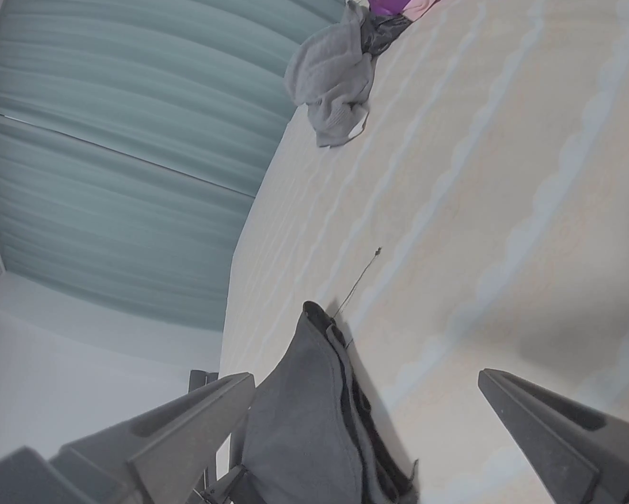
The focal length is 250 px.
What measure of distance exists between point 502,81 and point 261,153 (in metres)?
1.557

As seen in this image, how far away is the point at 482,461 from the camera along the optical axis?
8.0 centimetres

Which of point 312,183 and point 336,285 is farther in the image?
point 312,183

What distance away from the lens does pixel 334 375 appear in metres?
0.198

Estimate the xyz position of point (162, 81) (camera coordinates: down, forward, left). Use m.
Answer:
(-0.945, 1.147, 0.903)

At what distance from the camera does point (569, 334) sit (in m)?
0.066

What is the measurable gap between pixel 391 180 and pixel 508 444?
219 millimetres

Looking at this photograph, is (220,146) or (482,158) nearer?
(482,158)

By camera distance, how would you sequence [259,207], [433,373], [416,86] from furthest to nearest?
[259,207] → [416,86] → [433,373]

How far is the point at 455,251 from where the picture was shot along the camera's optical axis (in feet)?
0.455

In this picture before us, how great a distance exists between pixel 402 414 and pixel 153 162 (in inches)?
71.94

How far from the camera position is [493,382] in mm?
65

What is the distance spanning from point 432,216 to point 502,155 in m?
0.064

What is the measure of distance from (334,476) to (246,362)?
17.38 inches

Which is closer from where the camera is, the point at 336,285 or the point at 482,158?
the point at 482,158

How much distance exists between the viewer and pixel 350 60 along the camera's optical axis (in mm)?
340

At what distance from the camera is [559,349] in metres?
0.069

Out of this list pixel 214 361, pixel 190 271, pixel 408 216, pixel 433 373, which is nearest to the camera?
pixel 433 373

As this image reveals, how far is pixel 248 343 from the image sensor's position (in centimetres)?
58.1

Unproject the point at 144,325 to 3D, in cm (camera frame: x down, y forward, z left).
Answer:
(71.0, 223.7, 173.4)

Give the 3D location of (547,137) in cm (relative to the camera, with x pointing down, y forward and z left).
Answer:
(-6.6, 9.1, -12.5)

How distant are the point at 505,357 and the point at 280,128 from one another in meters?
1.596

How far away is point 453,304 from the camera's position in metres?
0.130
